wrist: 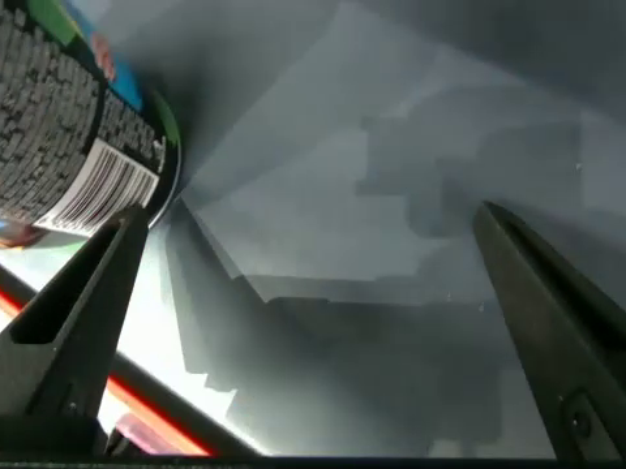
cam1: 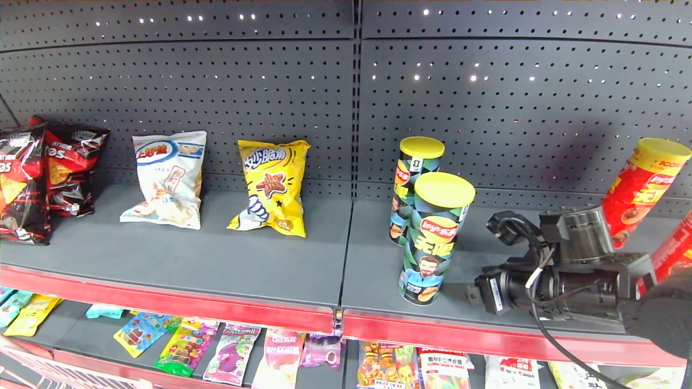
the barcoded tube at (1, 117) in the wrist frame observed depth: 3 in
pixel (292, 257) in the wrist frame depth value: 5 in
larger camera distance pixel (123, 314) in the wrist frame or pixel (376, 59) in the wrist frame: pixel (376, 59) in the wrist frame
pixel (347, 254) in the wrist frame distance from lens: 5 in
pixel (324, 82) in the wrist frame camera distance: 5 in
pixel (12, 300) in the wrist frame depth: 5 in
